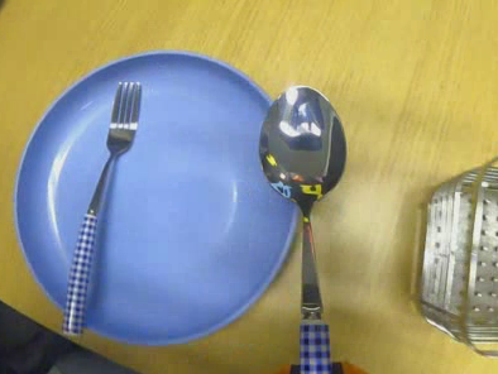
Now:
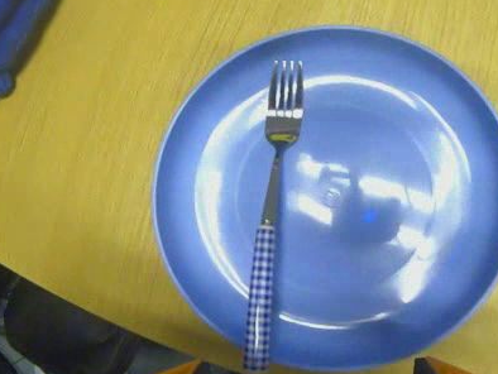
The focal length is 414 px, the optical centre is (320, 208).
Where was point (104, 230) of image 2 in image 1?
out of view
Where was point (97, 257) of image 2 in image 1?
out of view
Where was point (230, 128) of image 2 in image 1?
[80, 137]
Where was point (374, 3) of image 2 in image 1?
[216, 29]
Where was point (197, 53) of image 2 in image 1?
[72, 77]
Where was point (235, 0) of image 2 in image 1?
[108, 31]
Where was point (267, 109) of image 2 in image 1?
[110, 122]
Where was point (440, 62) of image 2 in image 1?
[244, 79]
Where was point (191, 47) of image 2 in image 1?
[69, 71]
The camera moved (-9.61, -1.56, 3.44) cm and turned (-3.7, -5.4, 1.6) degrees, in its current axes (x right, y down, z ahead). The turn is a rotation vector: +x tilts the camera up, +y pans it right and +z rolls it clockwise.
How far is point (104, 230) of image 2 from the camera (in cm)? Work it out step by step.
In image 1: out of view, so can't triangulate
Depth by eye ≈ 25.4 cm
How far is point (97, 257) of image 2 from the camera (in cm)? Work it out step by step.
In image 1: out of view, so can't triangulate
Depth by eye ≈ 25.3 cm
